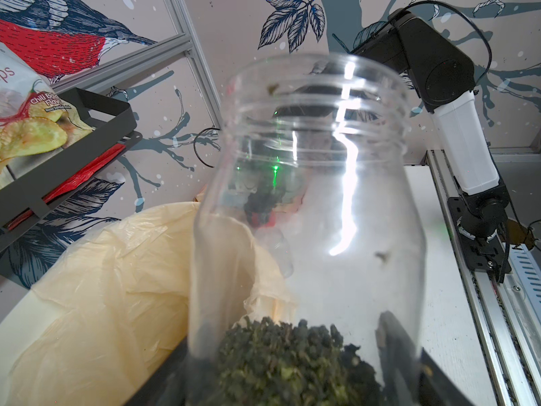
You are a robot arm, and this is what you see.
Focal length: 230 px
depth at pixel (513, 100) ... 0.560 metres
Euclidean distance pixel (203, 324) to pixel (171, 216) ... 0.182 metres
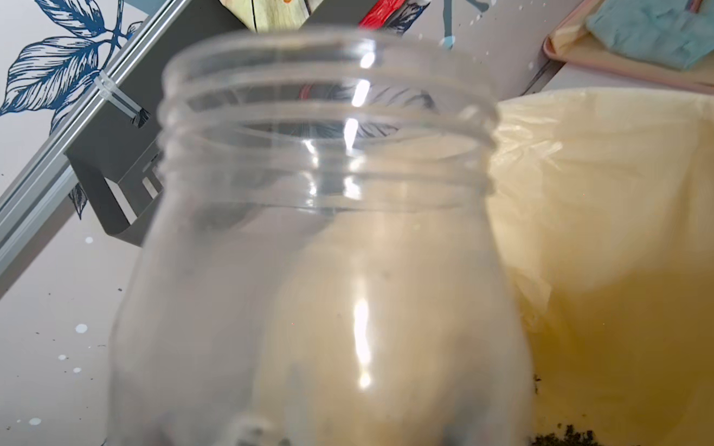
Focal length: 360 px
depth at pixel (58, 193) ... 0.291 metres
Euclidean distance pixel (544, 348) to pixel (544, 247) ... 0.141 metres
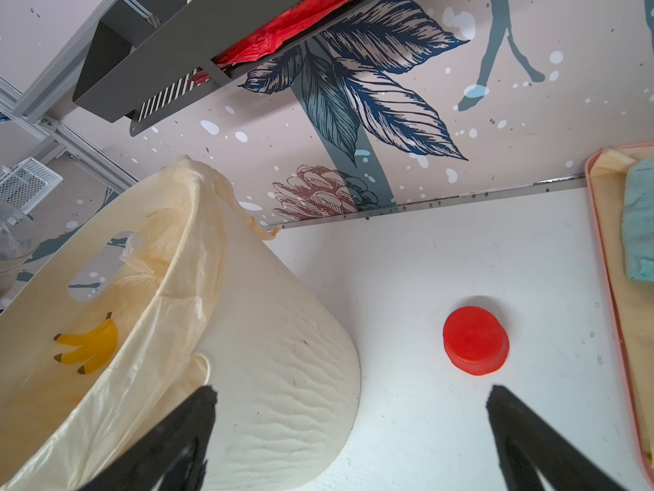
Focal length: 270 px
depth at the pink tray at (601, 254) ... 0.296 metres
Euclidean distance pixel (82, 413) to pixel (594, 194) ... 0.518 metres
